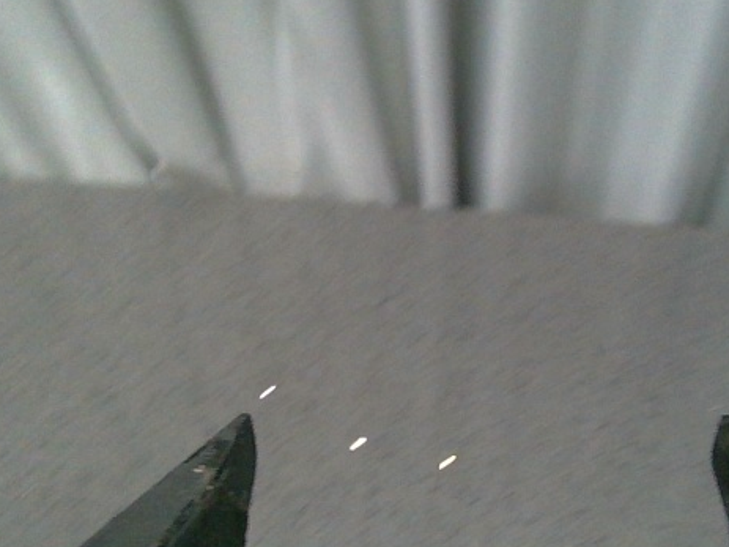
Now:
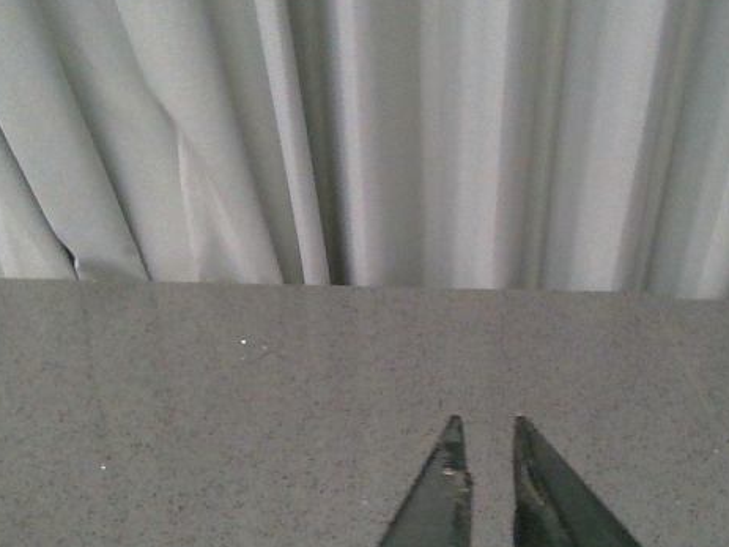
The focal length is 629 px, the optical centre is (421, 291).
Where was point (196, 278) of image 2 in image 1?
[293, 191]
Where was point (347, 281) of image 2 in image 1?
[473, 203]
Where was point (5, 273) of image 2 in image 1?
[79, 177]
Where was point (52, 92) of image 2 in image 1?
out of view
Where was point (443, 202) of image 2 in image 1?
[602, 112]
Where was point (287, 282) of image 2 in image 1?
[403, 203]
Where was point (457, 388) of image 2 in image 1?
[627, 363]
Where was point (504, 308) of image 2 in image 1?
[674, 253]
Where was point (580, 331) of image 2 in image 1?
out of view
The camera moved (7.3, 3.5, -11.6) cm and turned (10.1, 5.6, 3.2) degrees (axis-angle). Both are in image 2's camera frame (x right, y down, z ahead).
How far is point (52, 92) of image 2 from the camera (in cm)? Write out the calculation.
Match in image 1: out of view, so can't triangulate
Depth by eye ≈ 58.3 cm
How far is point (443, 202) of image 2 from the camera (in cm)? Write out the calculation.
Match in image 1: (602, 112)
Lens distortion: small
Without the rotation = (602, 112) rotated by (-10.1, -5.6, -3.2) degrees = (525, 222)
Parallax in x = 525 - 443 = 82 px
Pixels from centre = 525 - 421 = 104 px
Depth = (focal length · move right - pixels from centre · move ahead) / parallax = (629 · 7.3 - 104 · (-11.6)) / 82 = (4591.7 - (-1206.4)) / 82 = 5798.1 / 82 = 70.7 cm
